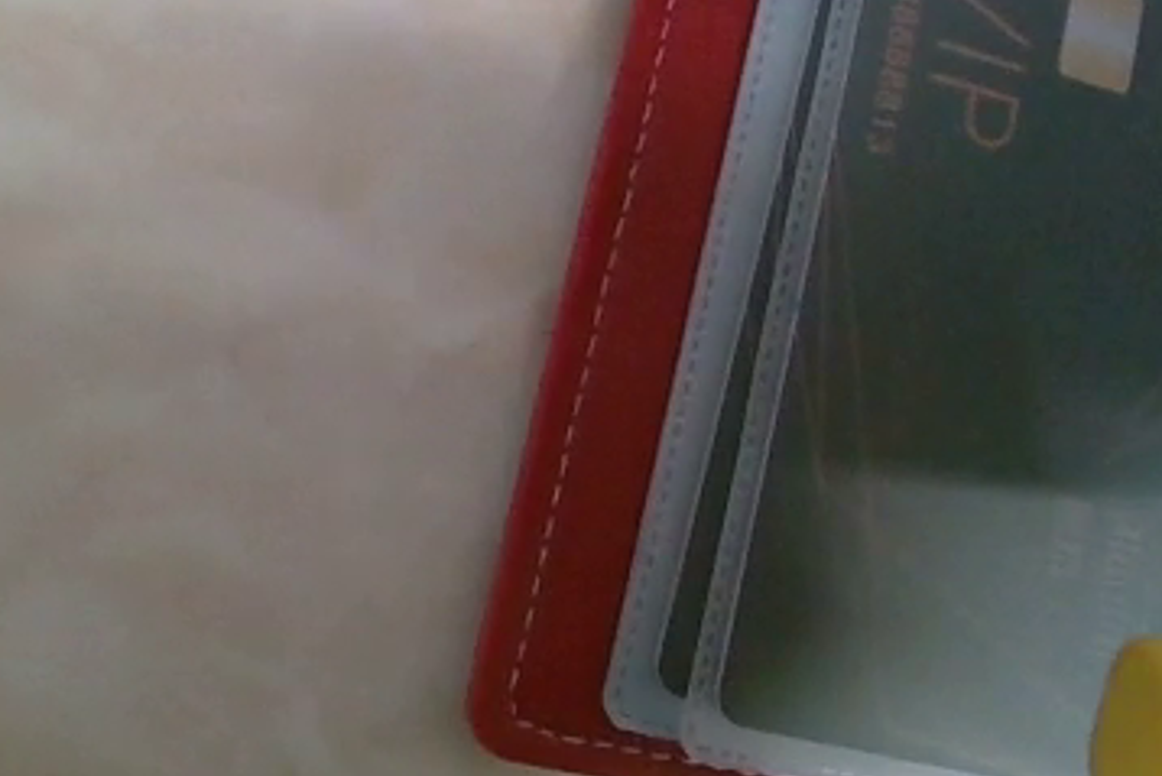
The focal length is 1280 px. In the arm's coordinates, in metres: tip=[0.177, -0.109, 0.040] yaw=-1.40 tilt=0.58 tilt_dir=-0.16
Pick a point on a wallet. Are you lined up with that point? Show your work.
Wallet: pixel (598, 413)
Going straight down, the gripper lands at: (395, 610)
Error right in the picture: about 0.019 m
Error up in the picture: about 0.019 m
Picture right, in the arm's axes = (cos(yaw), sin(yaw)) = (cos(-1.40), sin(-1.40)) = (0.170, -0.985)
Picture up, in the arm's axes = (-sin(yaw), cos(yaw)) = (0.985, 0.170)
Move = error right * picture right + error up * picture up = 0.019 * (0.170, -0.985) + 0.019 * (0.985, 0.170) = (0.022, -0.015) m
Goal = tip + move = (0.177, -0.109) + (0.022, -0.015) = (0.199, -0.124) m
Length of the move = sqrt(0.022^2 + (-0.015)^2) = 0.027 m
Lined up (within 0.02 m)? 0.027 >= 0.02, so no
